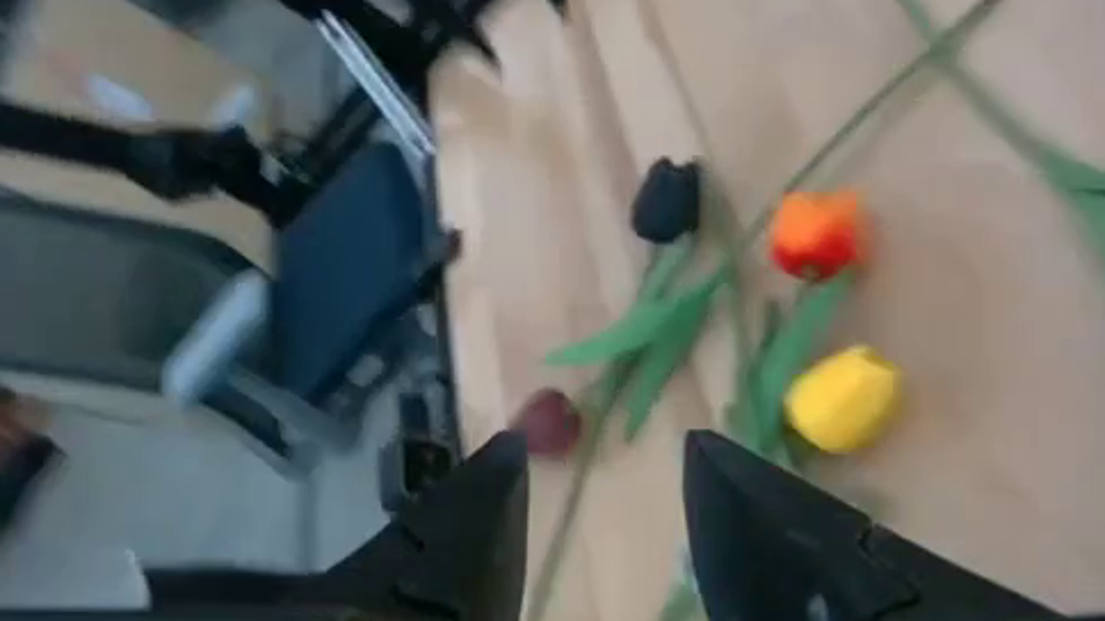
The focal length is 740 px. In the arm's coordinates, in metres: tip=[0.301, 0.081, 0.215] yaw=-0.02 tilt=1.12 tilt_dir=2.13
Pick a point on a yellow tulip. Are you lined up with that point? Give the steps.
Yellow tulip: at (843, 393)
Going straight down, the gripper lands at: (1067, 604)
Offset right in the picture ~ -0.044 m
Offset up in the picture ~ 0.079 m
Picture right, in the arm's axes = (cos(yaw), sin(yaw)) = (cos(-0.02), sin(-0.02)) = (1.000, -0.020)
Picture up, in the arm's axes = (-sin(yaw), cos(yaw)) = (0.020, 1.000)
Move = offset right * picture right + offset up * picture up = -0.044 * (1.000, -0.020) + 0.079 * (0.020, 1.000) = (-0.042, 0.080) m
Goal = tip + move = (0.301, 0.081) + (-0.042, 0.080) = (0.259, 0.161) m
Distance to move = sqrt((-0.042)**2 + 0.080**2) = 0.090 m
Lined up (within 0.02 m)? 0.090 >= 0.02, so no
